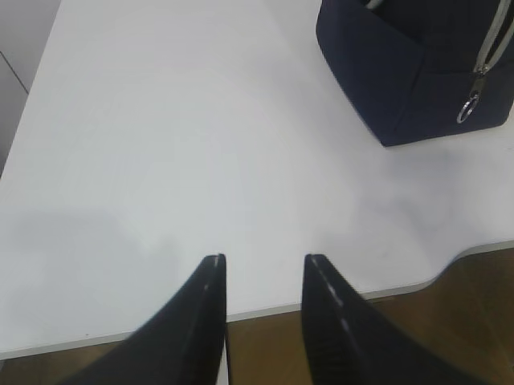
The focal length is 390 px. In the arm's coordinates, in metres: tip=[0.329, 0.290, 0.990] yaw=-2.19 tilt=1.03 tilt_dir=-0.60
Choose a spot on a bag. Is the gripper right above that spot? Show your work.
Bag: pixel (423, 67)
Spot straight below the gripper: below the image
Gap right in the image ≈ 0.138 m
Gap up in the image ≈ 0.241 m
Image right, in the arm's axes = (cos(yaw), sin(yaw)) = (cos(-2.19), sin(-2.19)) = (-0.580, -0.814)
Image up, in the arm's axes = (-sin(yaw), cos(yaw)) = (0.814, -0.580)
Move = gap right × image right + gap up × image up = 0.138 × (-0.580, -0.814) + 0.241 × (0.814, -0.580) = (0.116, -0.252) m
New position = tip + move = (0.329, 0.290) + (0.116, -0.252) = (0.445, 0.038) m
Distance to move = √(0.116² + (-0.252)²) = 0.277 m
Lined up (within 0.02 m)? 0.277 ≥ 0.02, so no
